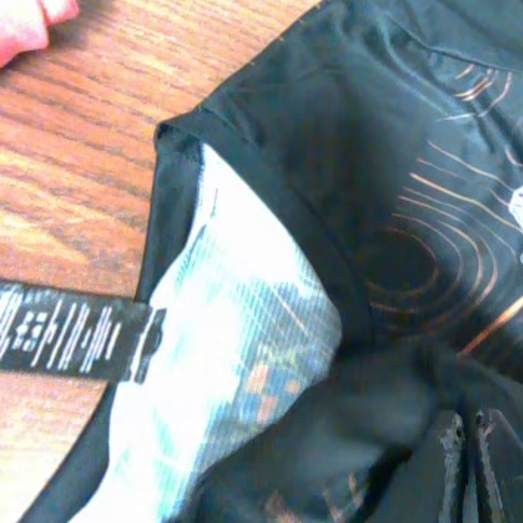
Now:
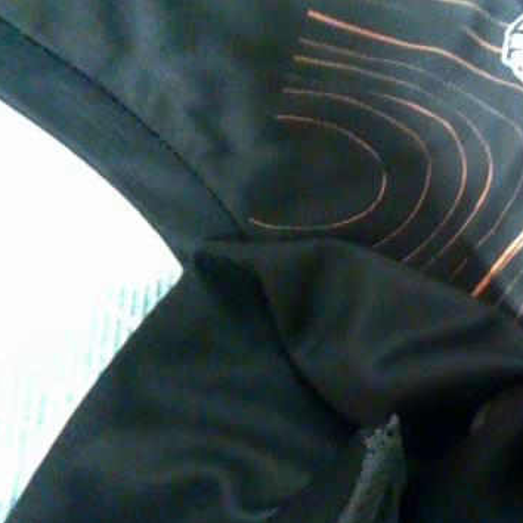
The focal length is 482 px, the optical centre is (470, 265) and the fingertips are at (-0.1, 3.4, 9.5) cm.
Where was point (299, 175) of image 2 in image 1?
[393, 261]
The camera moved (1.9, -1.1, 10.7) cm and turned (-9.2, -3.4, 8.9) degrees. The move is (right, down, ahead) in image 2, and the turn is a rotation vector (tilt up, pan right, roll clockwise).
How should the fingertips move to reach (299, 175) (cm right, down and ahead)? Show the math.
Match in image 1: (393, 261)
Lens distortion: small
With the camera's turn undone = (393, 261) rotated by (9.2, 3.4, -8.9) degrees = (416, 193)
Parallax in x = 416 - 299 = 117 px
Pixels from centre = 416 - 470 = -54 px
Depth = (focal length * move right - pixels from centre * move ahead) / parallax = (482 * 1.9 - (-54) * 10.7) / 117 = (915.8 - (-577.8)) / 117 = 1493.6 / 117 = 12.8 cm
Right of the camera = (x - centre x) * depth / focal length = (299 - 470) * 12.8 / 482 = -4.5 cm
Down from the camera = (y - centre y) * depth / focal length = (175 - 265) * 12.8 / 482 = -2.4 cm
From the fingertips = (right, down, depth) - fingertips = (-4.5, -2.4, 12.8) - (-0.1, 3.4, 9.5) = (-4.4, -5.8, 3.3) cm
Between the fingers? no
